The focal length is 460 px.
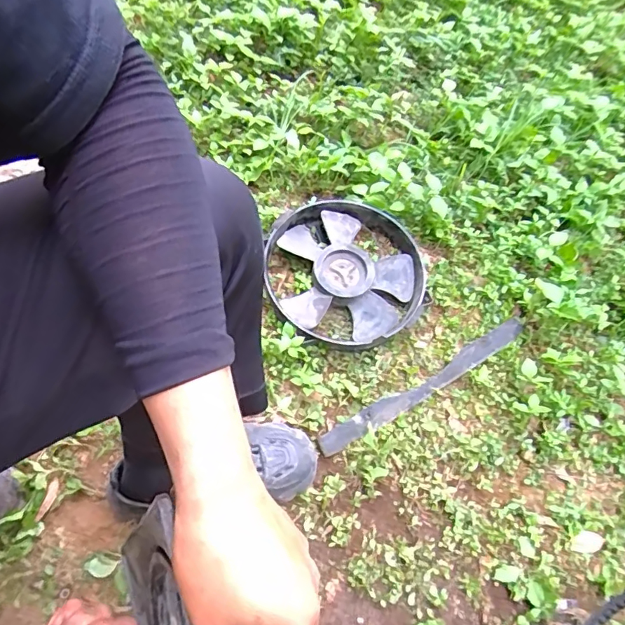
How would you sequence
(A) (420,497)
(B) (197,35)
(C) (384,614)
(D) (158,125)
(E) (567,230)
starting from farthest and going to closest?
(B) (197,35) → (E) (567,230) → (A) (420,497) → (C) (384,614) → (D) (158,125)

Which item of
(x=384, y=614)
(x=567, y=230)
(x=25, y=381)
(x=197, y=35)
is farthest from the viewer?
(x=197, y=35)

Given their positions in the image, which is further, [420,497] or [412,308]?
[412,308]

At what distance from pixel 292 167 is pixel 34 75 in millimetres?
767

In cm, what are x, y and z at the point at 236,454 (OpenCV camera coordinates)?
(-4.5, 8.3, 27.1)

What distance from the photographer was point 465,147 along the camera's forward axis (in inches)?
38.96

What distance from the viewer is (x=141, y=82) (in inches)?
9.80

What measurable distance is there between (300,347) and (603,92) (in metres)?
0.903

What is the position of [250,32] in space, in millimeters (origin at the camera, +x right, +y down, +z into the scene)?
(-133, -603, 997)

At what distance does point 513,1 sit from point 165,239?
1.219 metres

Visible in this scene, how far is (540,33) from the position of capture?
3.517 feet

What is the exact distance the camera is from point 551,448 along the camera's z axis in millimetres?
782

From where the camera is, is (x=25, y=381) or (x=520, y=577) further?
(x=520, y=577)

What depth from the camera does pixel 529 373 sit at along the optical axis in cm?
80.4

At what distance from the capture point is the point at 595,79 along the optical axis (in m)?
1.072

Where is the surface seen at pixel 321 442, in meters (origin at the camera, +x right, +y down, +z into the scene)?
(0.014, 0.212, 0.755)

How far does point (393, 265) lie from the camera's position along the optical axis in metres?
0.855

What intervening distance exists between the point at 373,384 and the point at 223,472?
0.562 metres

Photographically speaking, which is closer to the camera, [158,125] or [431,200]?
[158,125]

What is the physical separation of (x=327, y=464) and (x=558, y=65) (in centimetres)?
105.7

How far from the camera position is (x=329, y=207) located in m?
0.884

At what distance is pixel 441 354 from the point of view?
83.6 centimetres

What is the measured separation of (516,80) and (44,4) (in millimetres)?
1103
